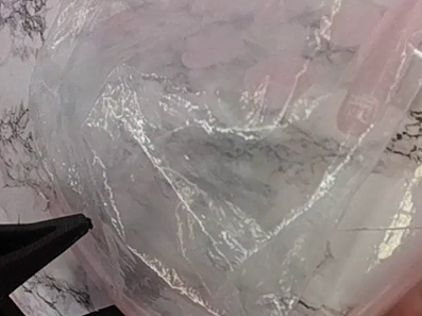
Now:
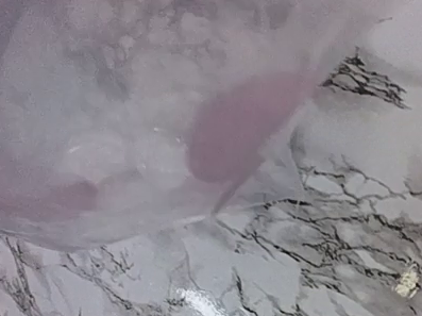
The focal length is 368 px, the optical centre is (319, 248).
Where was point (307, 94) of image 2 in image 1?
out of view
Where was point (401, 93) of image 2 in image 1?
out of view
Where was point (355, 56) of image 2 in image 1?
out of view
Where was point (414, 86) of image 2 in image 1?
out of view
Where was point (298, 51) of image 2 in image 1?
out of view
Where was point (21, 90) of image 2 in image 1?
out of view
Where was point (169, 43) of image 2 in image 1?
out of view
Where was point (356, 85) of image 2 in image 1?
out of view
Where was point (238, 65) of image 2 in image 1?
out of view
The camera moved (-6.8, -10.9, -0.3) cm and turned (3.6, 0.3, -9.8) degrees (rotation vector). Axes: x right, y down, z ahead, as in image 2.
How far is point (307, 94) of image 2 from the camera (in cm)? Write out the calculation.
Match in image 1: out of view, so can't triangulate
Depth ≈ 19.7 cm
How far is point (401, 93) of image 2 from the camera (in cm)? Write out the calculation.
Match in image 1: out of view, so can't triangulate
Depth ≈ 18.1 cm
